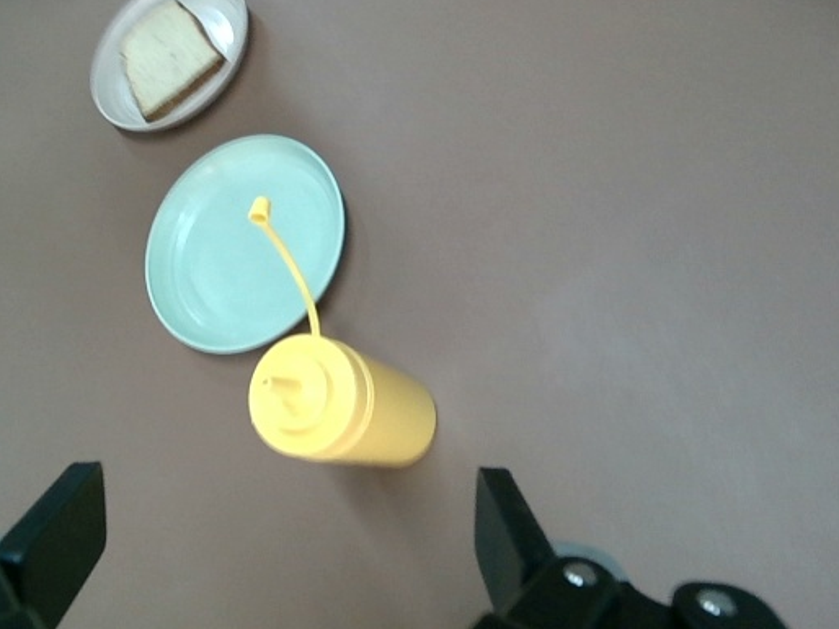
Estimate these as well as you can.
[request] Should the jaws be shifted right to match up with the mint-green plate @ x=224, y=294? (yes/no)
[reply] no
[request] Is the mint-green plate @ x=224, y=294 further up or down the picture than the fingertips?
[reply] up
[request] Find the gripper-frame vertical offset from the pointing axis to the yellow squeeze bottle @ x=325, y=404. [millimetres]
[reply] 32 down
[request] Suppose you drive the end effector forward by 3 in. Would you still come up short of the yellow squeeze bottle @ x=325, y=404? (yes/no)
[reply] yes
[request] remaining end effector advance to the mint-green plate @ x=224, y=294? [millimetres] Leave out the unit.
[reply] 392
